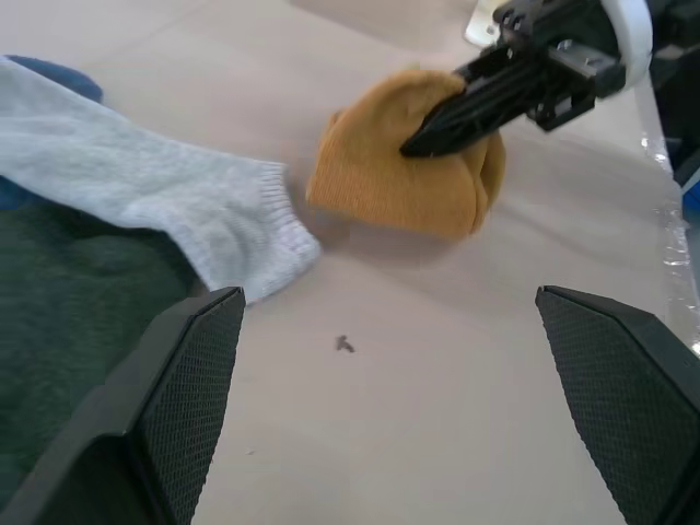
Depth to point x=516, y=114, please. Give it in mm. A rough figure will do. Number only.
196
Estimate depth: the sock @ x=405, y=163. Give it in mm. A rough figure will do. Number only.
201
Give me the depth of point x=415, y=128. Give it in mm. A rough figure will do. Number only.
196
